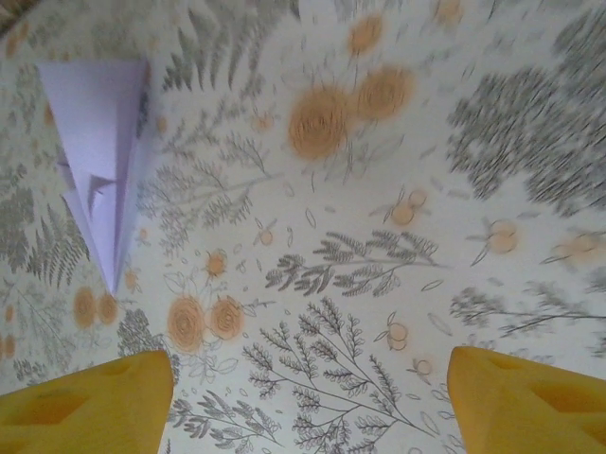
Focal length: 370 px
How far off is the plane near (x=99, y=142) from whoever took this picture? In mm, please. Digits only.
309
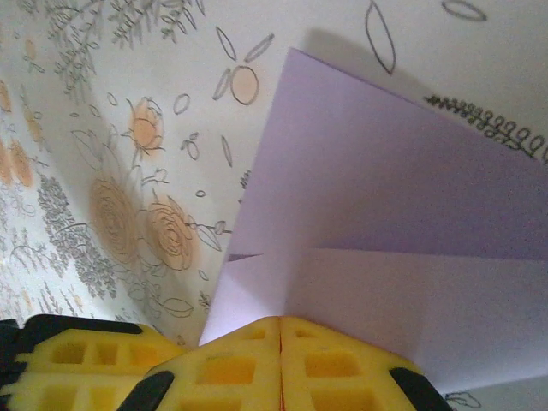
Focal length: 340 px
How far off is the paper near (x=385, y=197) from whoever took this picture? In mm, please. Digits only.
67
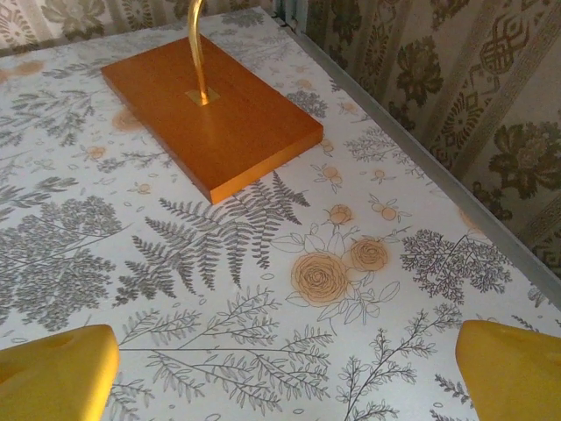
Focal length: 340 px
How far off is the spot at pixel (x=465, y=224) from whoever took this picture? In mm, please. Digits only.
270
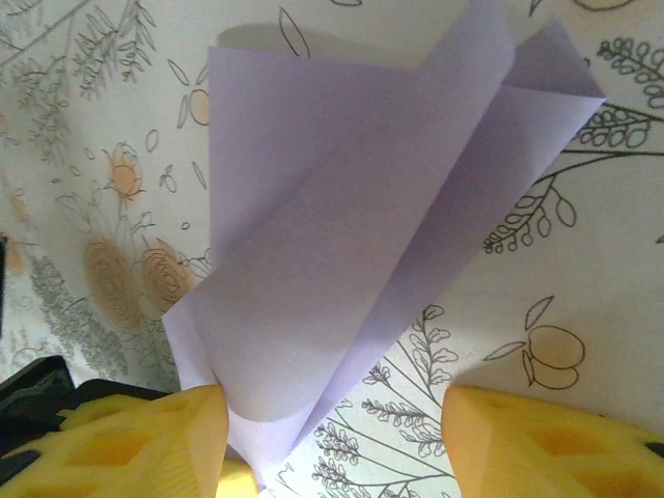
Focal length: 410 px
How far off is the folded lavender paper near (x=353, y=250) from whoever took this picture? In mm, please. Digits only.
85
